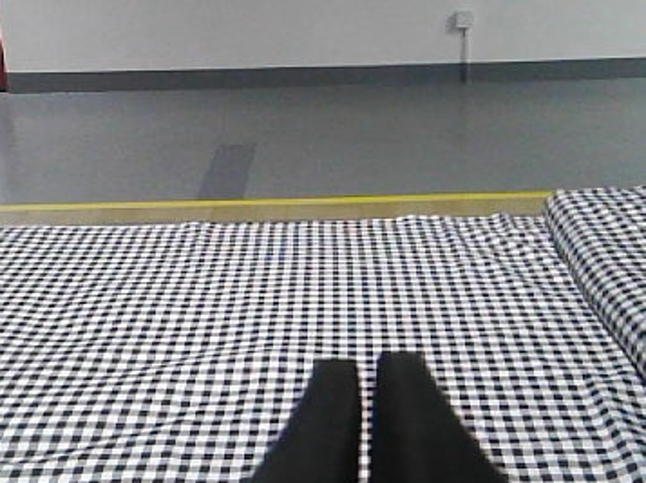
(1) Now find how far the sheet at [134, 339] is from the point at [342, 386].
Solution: About 1.1 meters apart.
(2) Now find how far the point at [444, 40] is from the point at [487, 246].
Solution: About 3.4 meters apart.
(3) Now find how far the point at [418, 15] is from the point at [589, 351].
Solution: About 3.7 meters apart.
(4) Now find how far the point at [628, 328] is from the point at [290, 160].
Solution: About 2.5 meters apart.
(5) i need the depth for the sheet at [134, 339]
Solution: About 1.1 meters from the camera.
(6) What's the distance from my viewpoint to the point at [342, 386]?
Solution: About 0.1 meters.
